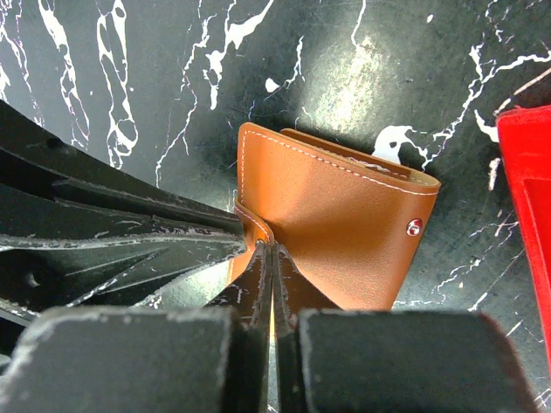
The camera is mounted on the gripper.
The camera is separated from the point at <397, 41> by 11.5 cm.
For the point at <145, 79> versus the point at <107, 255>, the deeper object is the point at <145, 79>.
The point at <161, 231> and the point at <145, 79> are 9.9 cm apart.
